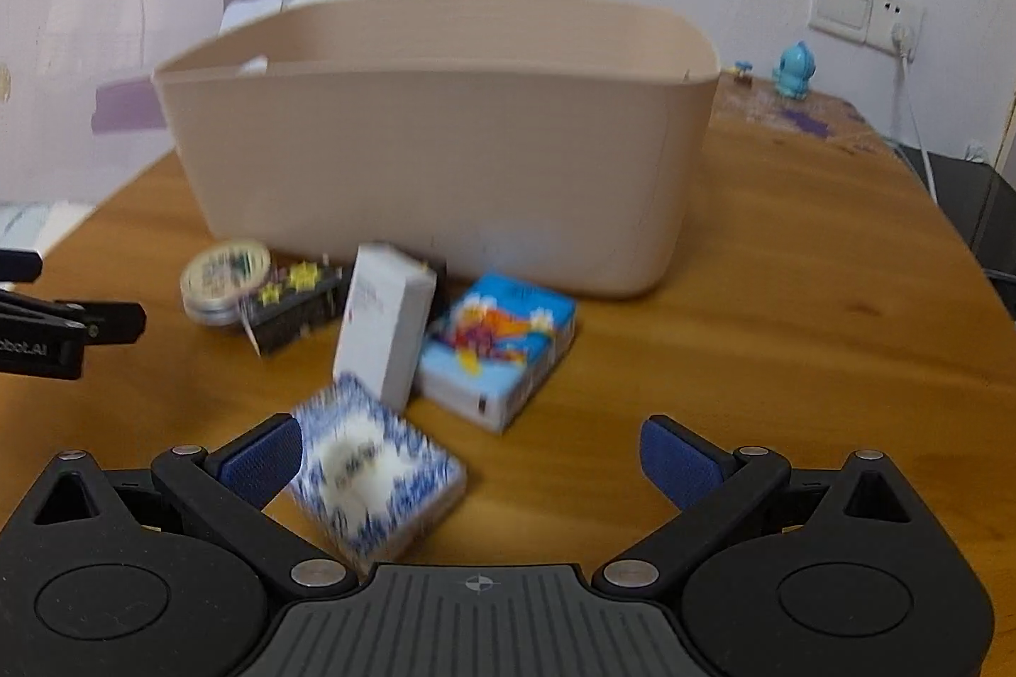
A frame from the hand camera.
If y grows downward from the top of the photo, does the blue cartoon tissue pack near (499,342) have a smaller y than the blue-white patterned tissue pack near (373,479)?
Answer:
yes
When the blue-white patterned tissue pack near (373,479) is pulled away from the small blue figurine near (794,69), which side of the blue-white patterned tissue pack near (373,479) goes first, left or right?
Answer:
left
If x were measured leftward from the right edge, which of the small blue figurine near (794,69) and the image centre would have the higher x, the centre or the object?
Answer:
the centre
